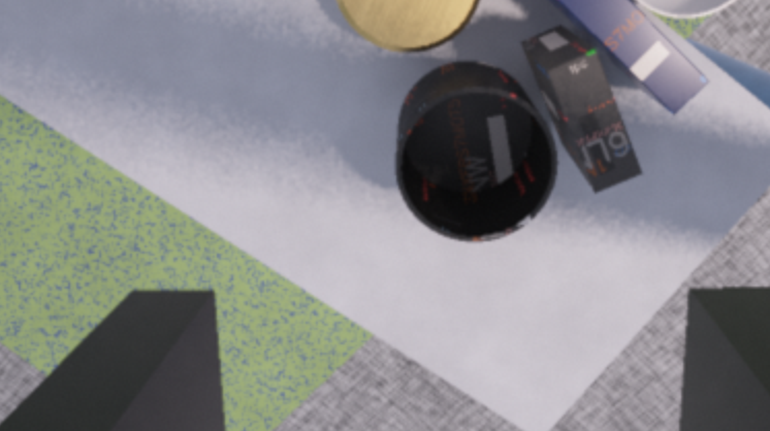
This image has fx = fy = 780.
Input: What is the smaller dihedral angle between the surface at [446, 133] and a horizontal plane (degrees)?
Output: 0
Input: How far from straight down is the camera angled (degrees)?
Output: 21
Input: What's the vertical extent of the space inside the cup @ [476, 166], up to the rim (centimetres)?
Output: 7.4
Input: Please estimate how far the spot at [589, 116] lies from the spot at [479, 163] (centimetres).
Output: 11.4
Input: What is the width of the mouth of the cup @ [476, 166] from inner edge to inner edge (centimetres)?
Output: 8.1
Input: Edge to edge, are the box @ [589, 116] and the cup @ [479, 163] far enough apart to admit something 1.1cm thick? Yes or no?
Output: No
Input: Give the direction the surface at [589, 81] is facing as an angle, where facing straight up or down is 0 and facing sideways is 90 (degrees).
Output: 0
